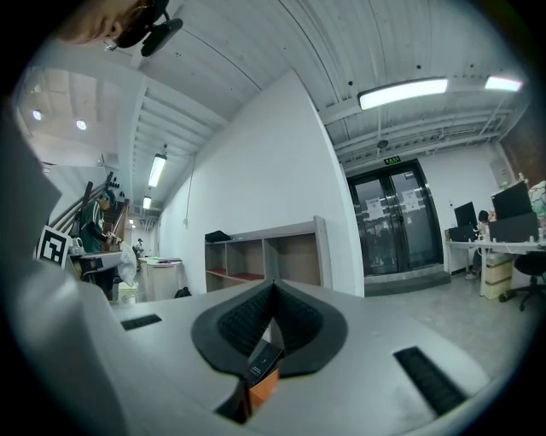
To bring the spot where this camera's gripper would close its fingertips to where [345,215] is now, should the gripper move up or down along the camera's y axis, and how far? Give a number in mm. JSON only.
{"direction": "up", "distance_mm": 47}

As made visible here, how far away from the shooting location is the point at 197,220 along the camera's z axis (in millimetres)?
1388

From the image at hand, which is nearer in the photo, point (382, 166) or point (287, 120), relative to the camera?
point (287, 120)

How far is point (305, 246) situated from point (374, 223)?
2782 millimetres

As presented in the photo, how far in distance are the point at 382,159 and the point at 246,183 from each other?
2.670 m

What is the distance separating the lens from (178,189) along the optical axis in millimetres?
2306

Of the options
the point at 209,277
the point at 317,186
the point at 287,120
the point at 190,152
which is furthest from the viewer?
the point at 190,152

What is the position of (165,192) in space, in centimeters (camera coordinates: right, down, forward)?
(-327.5, -65.9, 316.8)

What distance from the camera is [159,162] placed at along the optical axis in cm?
152.1

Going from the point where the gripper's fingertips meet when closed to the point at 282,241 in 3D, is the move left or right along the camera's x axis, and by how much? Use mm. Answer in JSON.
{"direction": "right", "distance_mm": 53}

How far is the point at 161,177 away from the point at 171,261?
7.396 feet

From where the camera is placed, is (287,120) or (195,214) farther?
(195,214)

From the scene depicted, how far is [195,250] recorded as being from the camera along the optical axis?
1.314m

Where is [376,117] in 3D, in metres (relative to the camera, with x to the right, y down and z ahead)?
(1.543, -1.474, 1.329)

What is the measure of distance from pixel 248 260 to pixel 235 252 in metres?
0.101

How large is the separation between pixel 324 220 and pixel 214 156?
4.844 ft

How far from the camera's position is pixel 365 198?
8.539ft

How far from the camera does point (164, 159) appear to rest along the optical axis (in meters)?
1.500

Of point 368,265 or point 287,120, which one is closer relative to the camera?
point 287,120

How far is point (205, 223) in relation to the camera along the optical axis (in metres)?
1.242

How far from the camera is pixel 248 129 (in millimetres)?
1047

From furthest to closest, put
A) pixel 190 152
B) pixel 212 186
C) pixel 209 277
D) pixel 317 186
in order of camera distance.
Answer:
pixel 190 152, pixel 212 186, pixel 209 277, pixel 317 186

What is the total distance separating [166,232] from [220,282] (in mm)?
2763

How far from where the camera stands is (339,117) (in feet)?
4.226

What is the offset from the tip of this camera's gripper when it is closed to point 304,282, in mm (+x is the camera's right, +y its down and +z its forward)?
(154, 270, 452)

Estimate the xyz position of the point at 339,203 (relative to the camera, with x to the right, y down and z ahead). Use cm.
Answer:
(29.1, -4.7, 52.8)

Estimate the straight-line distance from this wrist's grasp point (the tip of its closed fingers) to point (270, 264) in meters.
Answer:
0.507
